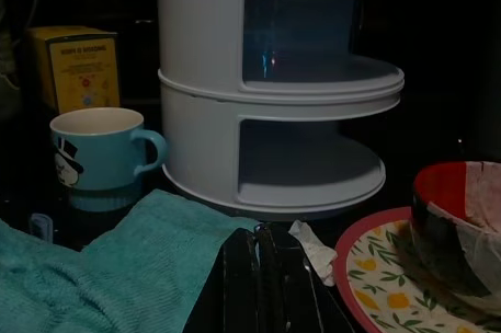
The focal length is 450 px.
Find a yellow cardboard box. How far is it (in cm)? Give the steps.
Location: (76, 56)
Endpoints: (39, 71), (116, 66)
Size in the image = sqrt((116 - 39)**2 + (71 - 66)**2) = 77 px
Real size ~ 7.3 cm
Depth = focal length * real size / size in the image = 450 * 7.3 / 77 = 42.7 cm
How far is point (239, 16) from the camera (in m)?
0.32
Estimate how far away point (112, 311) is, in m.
0.23
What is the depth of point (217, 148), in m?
0.38
